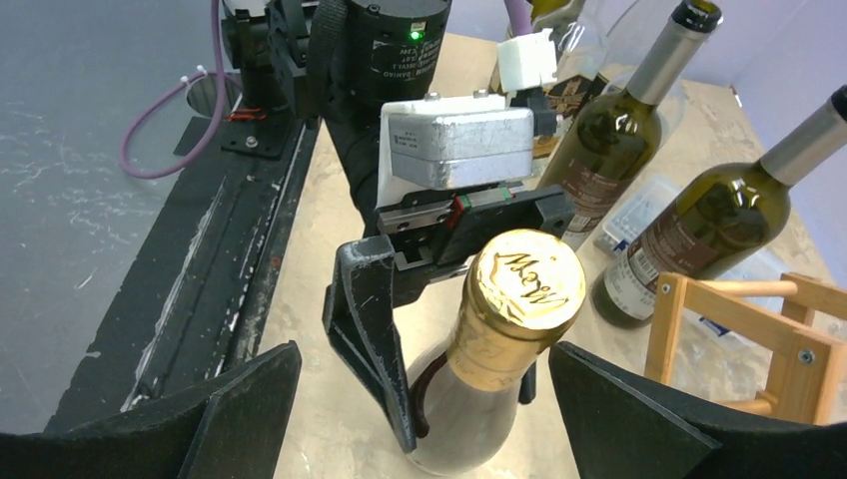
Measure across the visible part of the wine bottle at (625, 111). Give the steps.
True span ≈ 5.7 cm
Opposite edges: (604, 94), (659, 139)
Apparent span = √((659 − 604)² + (139 − 94)²) = 71 px
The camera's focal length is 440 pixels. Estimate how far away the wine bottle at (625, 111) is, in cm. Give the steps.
Depth = focal length × true span ÷ apparent span = 440 × 5.7 ÷ 71 = 35.3 cm
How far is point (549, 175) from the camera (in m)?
0.414
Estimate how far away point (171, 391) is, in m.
0.365
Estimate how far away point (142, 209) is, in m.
0.452
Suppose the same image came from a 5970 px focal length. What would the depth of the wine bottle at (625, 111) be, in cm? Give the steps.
Depth = focal length × true span ÷ apparent span = 5970 × 5.7 ÷ 71 = 479.3 cm
